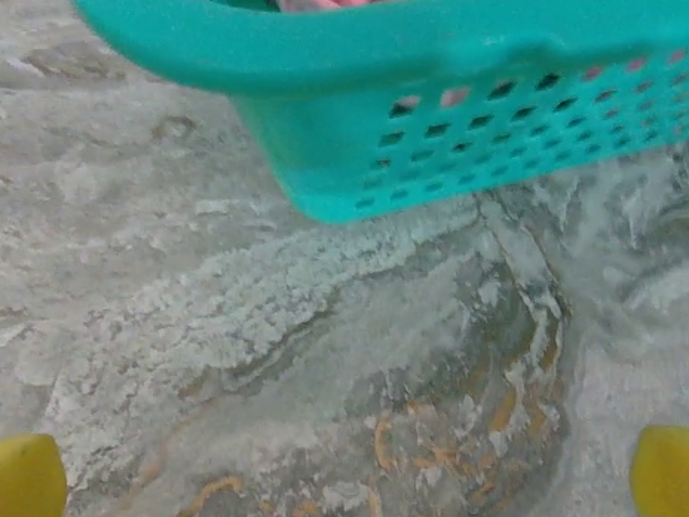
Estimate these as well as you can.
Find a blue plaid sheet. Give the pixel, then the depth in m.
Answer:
Not in the image.
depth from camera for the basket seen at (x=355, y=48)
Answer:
0.078m.
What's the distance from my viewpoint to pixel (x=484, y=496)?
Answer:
0.149m.
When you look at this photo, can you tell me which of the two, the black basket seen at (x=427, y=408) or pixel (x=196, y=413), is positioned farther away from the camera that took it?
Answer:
Black basket not found.
